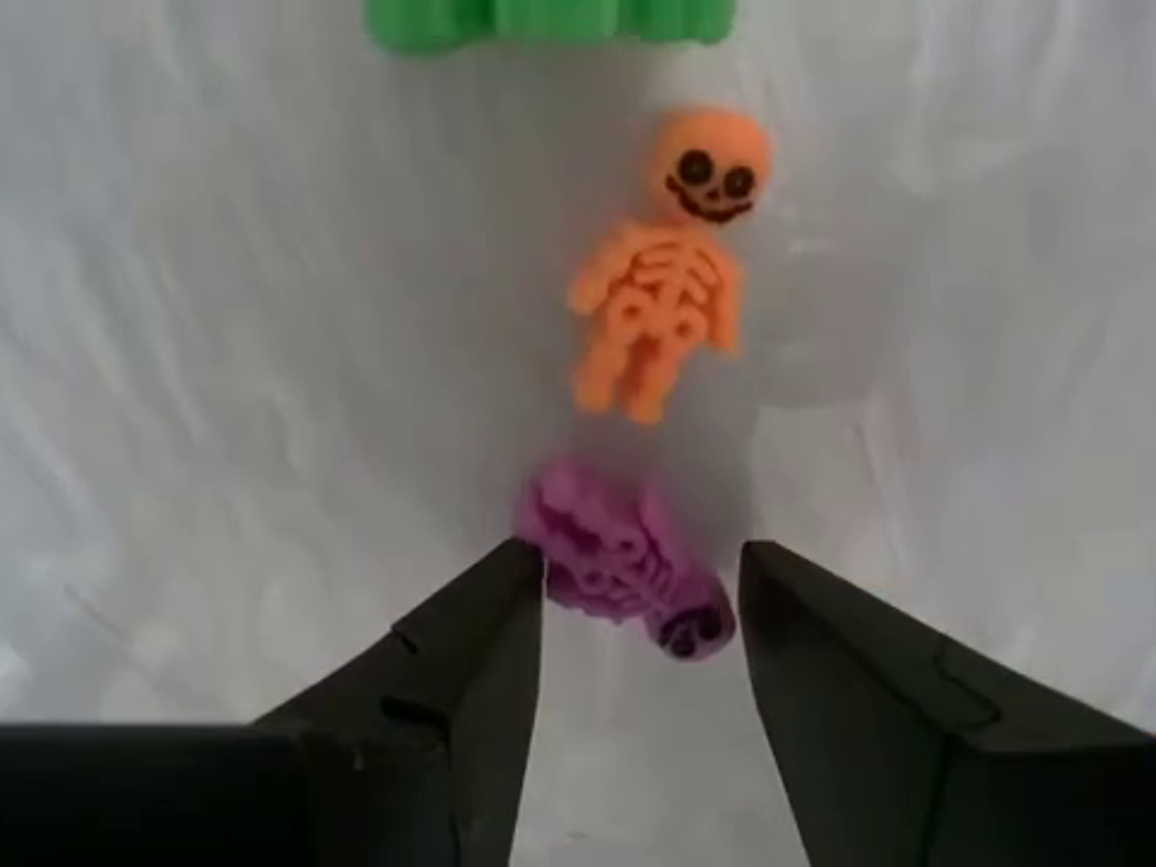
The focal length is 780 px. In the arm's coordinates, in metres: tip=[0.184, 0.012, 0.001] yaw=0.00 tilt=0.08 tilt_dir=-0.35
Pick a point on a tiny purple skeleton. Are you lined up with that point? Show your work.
Tiny purple skeleton: pixel (624, 559)
Spot straight below the gripper: (640, 569)
Offset right in the image ≈ -0.004 m
Offset up in the image ≈ 0.008 m
Image right, in the arm's axes = (cos(yaw), sin(yaw)) = (cos(0.00), sin(0.00)) = (1.000, 0.000)
Image up, in the arm's axes = (-sin(yaw), cos(yaw)) = (0.000, 1.000)
Move = offset right · image right + offset up · image up = -0.004 · (1.000, 0.000) + 0.008 · (0.000, 1.000) = (-0.004, 0.008) m
Goal = tip + move = (0.184, 0.012) + (-0.004, 0.008) = (0.180, 0.020) m
Length of the move = √((-0.004)² + 0.008²) = 0.009 m
Lined up (within 0.02 m)? 0.009 < 0.02, so yes
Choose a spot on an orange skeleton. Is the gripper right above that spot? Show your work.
Orange skeleton: pixel (665, 261)
Spot straight below the gripper: (640, 569)
Offset right in the image ≈ -0.001 m
Offset up in the image ≈ 0.045 m
Image right, in the arm's axes = (cos(yaw), sin(yaw)) = (cos(0.00), sin(0.00)) = (1.000, 0.000)
Image up, in the arm's axes = (-sin(yaw), cos(yaw)) = (0.000, 1.000)
Move = offset right · image right + offset up · image up = -0.001 · (1.000, 0.000) + 0.045 · (0.000, 1.000) = (-0.001, 0.045) m
Goal = tip + move = (0.184, 0.012) + (-0.001, 0.045) = (0.183, 0.057) m
Length of the move = √((-0.001)² + 0.045²) = 0.045 m
Lined up (within 0.02 m)? 0.045 ≥ 0.02, so no
